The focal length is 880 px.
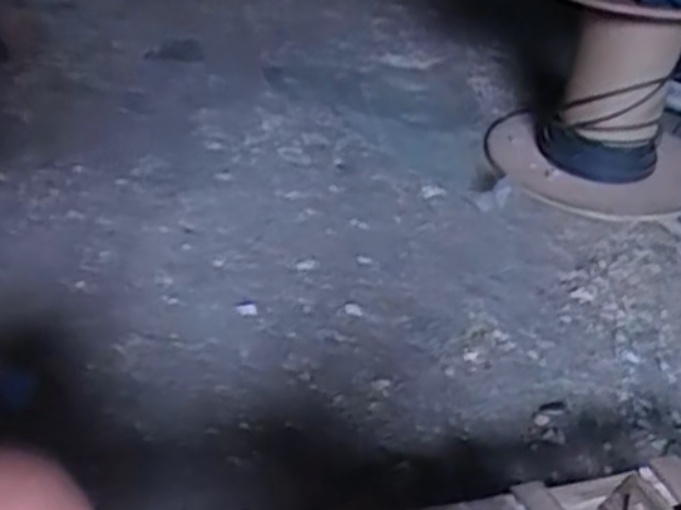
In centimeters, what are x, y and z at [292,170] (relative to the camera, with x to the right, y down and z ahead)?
(-6.3, -10.9, 114.2)

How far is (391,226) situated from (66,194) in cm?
38.0

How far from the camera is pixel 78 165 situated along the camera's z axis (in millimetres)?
1063

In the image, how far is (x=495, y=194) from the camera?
107.0cm

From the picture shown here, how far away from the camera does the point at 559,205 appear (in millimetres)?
1112

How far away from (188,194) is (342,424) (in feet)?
1.278

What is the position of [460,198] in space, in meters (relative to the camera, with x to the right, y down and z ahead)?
(0.148, -0.070, 1.111)

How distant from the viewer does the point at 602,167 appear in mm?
1159

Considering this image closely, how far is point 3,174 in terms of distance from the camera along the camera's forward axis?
1034 millimetres

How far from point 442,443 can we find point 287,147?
540mm

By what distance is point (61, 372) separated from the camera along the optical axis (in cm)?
76.0

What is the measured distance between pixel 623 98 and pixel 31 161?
733mm

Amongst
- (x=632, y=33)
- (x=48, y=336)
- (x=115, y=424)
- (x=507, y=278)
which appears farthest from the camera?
(x=632, y=33)

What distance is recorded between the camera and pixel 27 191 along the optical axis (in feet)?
3.290

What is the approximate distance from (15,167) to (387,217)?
0.456m

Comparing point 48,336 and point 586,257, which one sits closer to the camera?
point 48,336

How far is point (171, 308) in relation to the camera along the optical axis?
879mm

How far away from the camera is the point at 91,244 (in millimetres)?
917

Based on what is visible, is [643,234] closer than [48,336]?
No

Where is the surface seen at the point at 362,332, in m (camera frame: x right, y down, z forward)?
(0.021, 0.077, 0.875)

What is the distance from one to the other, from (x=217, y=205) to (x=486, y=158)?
37.5 centimetres

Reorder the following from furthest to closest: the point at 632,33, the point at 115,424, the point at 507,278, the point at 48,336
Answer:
the point at 632,33, the point at 507,278, the point at 48,336, the point at 115,424

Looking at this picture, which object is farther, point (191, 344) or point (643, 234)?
point (643, 234)
